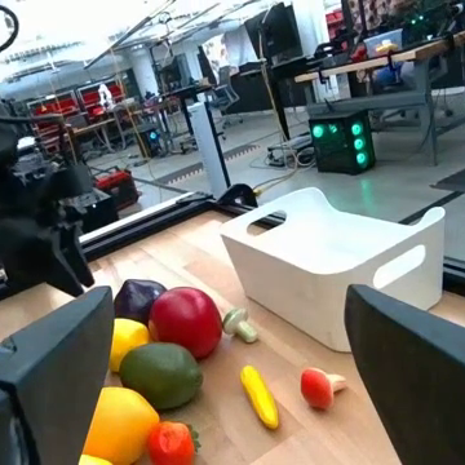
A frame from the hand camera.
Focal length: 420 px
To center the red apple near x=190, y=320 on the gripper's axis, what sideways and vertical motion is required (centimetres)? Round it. left by 1; down by 15
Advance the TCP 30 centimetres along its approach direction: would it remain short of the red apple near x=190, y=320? No.
